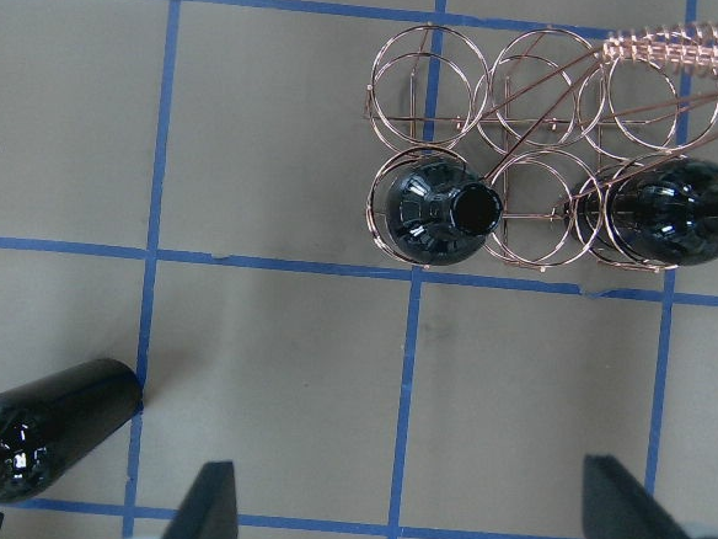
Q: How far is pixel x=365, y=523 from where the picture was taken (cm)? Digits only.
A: 53.3
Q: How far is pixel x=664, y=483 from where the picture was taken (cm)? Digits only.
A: 53.4
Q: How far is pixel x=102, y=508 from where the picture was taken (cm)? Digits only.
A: 53.0
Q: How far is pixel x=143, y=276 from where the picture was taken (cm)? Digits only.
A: 52.3
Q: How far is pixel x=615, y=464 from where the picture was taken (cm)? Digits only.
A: 13.8
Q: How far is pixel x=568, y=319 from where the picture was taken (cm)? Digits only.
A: 52.8
